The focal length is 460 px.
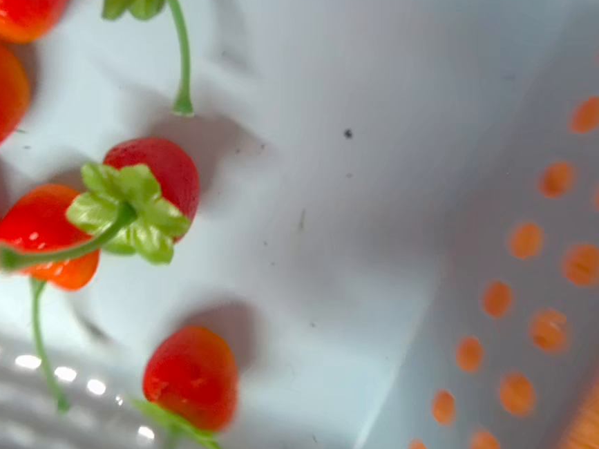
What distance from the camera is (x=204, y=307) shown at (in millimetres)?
131

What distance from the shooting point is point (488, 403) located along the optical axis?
0.12m

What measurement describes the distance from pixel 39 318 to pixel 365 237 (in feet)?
0.31

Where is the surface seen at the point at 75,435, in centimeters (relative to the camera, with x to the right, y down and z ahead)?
(-6.9, 6.1, 13.2)

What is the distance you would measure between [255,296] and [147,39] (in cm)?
7.2

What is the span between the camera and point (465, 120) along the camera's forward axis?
5.33 inches

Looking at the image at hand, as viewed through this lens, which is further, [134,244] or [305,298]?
[305,298]

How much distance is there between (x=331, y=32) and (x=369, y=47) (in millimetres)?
11

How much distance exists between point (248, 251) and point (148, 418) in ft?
0.19

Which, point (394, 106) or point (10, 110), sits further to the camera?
point (394, 106)

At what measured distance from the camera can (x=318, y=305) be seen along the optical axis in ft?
0.46

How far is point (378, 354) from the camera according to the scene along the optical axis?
14.6 centimetres

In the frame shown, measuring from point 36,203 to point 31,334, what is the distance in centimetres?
4.1

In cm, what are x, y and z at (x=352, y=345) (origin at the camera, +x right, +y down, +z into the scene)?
(1.4, 3.3, 14.4)

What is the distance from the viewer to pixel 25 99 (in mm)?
104

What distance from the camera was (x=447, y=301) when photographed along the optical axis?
13.8 cm

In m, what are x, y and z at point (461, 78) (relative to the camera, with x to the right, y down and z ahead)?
(0.040, -0.036, 0.133)

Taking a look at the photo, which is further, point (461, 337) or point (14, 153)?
point (461, 337)

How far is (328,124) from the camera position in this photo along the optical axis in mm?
127

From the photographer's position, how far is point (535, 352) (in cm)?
11.2

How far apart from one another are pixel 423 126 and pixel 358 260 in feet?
0.12
